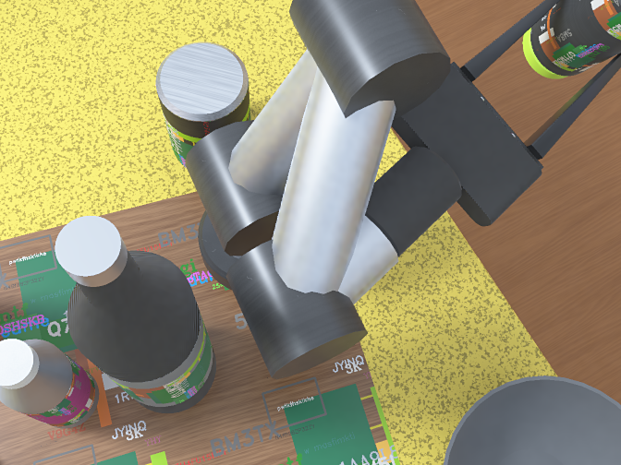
- Report the depth value at the bottle @ (42, 382).
- 50.9 cm
- Report the depth value at the jar @ (595, 32).
- 53.3 cm
- Report the depth value at the can @ (200, 93).
- 60.6 cm
- Report the depth value at pixel (325, 303).
- 47.5 cm
- Report the depth value at pixel (589, 429).
- 61.1 cm
